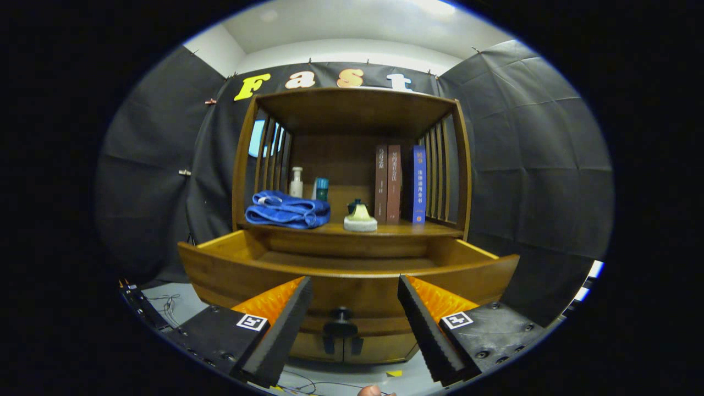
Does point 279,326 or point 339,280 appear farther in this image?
point 339,280

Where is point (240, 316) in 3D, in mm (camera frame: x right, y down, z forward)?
(-60, 66, 60)

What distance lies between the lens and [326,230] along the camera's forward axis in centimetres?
36.8

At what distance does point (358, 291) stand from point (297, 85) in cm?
142.7

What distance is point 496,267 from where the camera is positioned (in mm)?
165

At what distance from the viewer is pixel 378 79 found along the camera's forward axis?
1011mm

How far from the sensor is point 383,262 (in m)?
0.450

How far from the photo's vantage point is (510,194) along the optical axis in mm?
621

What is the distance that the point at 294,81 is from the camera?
971 millimetres

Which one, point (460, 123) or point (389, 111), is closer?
point (460, 123)

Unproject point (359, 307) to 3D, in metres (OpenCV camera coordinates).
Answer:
(0.004, 0.129, 0.170)

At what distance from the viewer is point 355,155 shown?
0.689 meters

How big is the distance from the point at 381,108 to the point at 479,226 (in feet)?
2.705

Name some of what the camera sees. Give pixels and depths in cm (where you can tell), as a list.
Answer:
- white bottle (296,182): 56.6 cm
- folded blue cloth (287,209): 36.6 cm
- countertop (396,228)
- floor (165,305)
- teal box (322,188): 56.5 cm
- dark drawer knob (341,315)

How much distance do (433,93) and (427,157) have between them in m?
0.983

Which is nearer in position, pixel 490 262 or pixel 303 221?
pixel 490 262

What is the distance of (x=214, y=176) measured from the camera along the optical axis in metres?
0.942

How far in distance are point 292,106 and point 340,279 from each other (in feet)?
1.648
